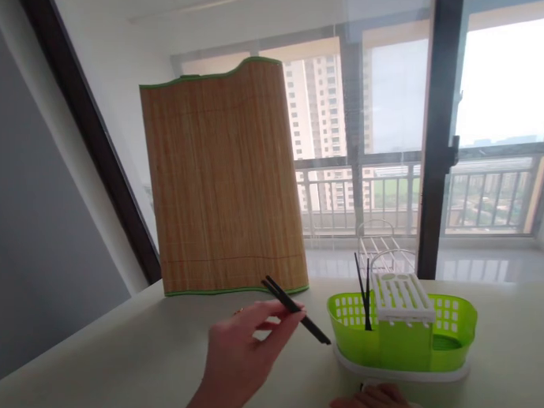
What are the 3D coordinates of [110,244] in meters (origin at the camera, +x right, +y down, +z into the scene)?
(-0.651, 0.221, 1.099)

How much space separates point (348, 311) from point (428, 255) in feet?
1.574

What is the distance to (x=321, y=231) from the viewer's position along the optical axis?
293.9cm

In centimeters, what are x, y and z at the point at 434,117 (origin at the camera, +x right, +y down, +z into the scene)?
(42.6, -30.0, 62.3)

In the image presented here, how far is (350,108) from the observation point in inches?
69.82

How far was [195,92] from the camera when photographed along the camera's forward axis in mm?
769

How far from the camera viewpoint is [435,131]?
0.631 metres

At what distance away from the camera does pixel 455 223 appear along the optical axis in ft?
7.998

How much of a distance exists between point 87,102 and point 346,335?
1186mm

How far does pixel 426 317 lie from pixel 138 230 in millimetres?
1115

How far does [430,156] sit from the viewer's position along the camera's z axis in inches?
25.73

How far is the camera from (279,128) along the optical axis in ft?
2.228

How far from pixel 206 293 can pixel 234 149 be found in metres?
0.583

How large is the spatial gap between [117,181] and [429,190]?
3.651ft

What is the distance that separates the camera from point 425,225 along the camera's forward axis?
2.377 ft

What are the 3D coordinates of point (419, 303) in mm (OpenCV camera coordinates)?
(212, 191, 320)

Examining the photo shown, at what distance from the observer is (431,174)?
66.3cm
